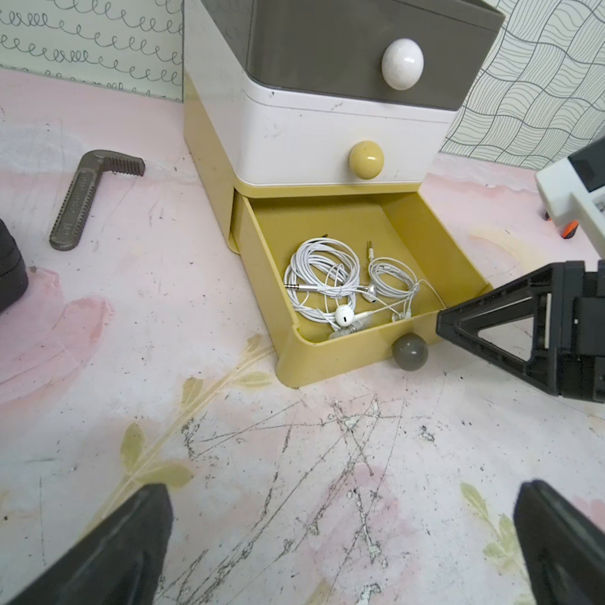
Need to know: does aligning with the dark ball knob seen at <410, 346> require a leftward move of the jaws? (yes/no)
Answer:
no
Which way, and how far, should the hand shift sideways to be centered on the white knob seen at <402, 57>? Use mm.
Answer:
40 millimeters right
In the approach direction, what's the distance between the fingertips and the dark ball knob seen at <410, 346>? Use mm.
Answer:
177 millimeters
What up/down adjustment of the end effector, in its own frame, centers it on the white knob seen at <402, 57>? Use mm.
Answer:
110 millimeters up
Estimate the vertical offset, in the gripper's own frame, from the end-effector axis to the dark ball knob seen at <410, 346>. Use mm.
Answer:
74 millimeters down
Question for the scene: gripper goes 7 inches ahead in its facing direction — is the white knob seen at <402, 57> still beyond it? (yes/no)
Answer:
yes
